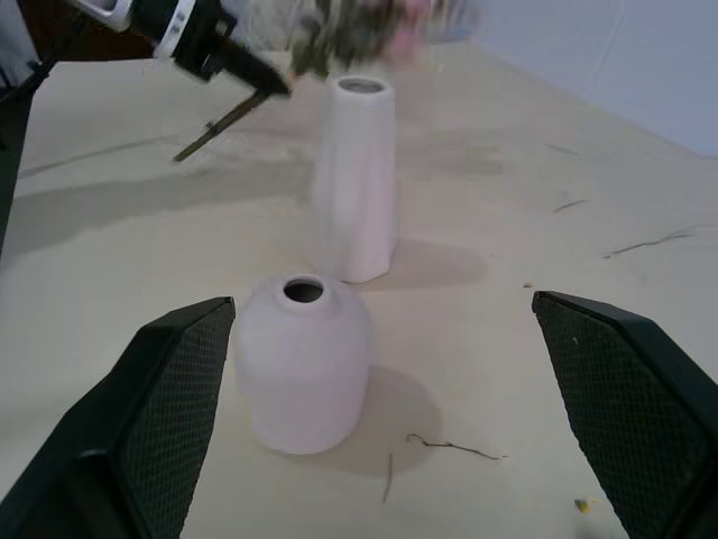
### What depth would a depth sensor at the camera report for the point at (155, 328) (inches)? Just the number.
3.0

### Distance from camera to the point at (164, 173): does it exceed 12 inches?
Yep

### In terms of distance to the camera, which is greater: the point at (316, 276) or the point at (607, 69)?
point at (607, 69)

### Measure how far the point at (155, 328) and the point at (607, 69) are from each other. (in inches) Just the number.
32.4

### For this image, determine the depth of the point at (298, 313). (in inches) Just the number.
8.1

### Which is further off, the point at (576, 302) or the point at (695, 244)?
point at (695, 244)

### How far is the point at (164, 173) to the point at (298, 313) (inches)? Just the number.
12.6

